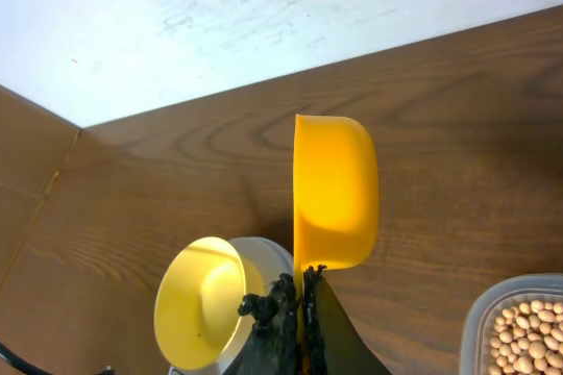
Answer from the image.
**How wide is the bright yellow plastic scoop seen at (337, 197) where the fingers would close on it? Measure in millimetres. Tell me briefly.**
Roughly 26 millimetres.

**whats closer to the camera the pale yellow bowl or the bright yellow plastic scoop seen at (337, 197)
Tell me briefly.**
The bright yellow plastic scoop.

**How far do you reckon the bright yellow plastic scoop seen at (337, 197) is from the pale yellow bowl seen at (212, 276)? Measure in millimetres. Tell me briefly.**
Somewhere around 302 millimetres.

